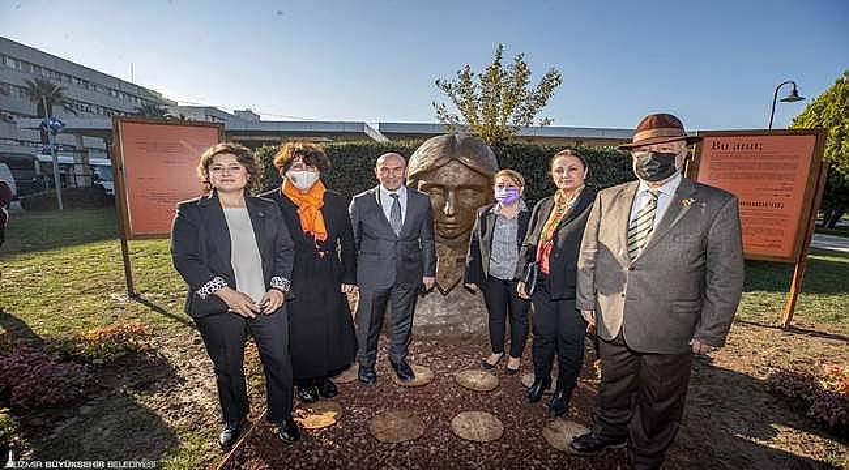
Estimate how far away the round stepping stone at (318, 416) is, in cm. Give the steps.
Edges: (295, 419), (341, 410)
Physical size: about 35.4 cm
Size in pixels = sqrt((341 - 295)^2 + (419 - 410)^2) = 47 px
Focal length: about 400 px
Distance from the camera = focal length * physical size / size in pixels = 400 * 35.4 / 47 = 301.3 cm
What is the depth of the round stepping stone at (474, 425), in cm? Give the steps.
Edges: (450, 424), (503, 428)
Physical size: about 38.3 cm
Size in pixels = sqrt((503 - 450)^2 + (428 - 424)^2) = 53 px
Distance from the camera = focal length * physical size / size in pixels = 400 * 38.3 / 53 = 289.1 cm
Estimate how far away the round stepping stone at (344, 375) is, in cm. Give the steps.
Edges: (335, 383), (358, 365)
Physical size: about 25.9 cm
Size in pixels = sqrt((358 - 335)^2 + (383 - 365)^2) = 29 px
Distance from the camera = focal length * physical size / size in pixels = 400 * 25.9 / 29 = 357.2 cm
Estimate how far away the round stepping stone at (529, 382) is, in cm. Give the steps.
Edges: (519, 380), (556, 385)
Physical size: about 32.4 cm
Size in pixels = sqrt((556 - 519)^2 + (385 - 380)^2) = 37 px
Distance from the camera = focal length * physical size / size in pixels = 400 * 32.4 / 37 = 350.3 cm
